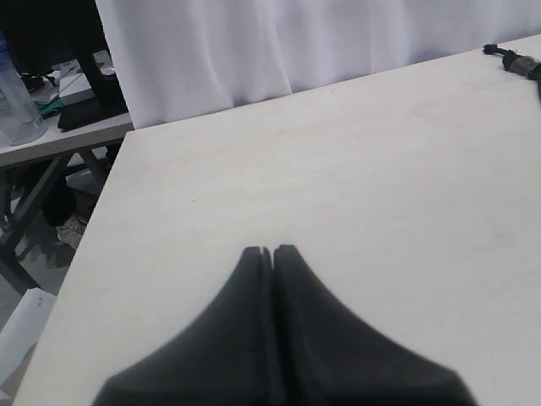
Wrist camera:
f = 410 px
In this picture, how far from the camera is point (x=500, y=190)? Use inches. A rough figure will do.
15
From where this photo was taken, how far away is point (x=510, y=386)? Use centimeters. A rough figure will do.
25
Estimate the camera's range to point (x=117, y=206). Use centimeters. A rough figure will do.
50
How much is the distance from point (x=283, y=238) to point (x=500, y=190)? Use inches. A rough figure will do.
8
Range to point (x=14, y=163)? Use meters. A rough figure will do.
0.74
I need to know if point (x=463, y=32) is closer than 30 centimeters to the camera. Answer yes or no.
No
